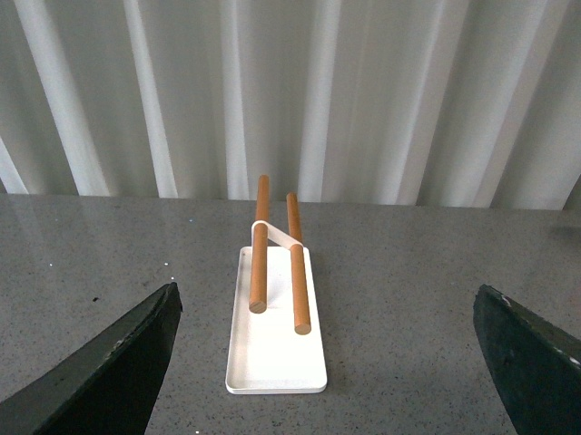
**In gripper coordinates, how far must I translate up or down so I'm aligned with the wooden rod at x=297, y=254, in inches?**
Down: 6 inches.

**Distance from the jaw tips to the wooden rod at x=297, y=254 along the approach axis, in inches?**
Around 10 inches.

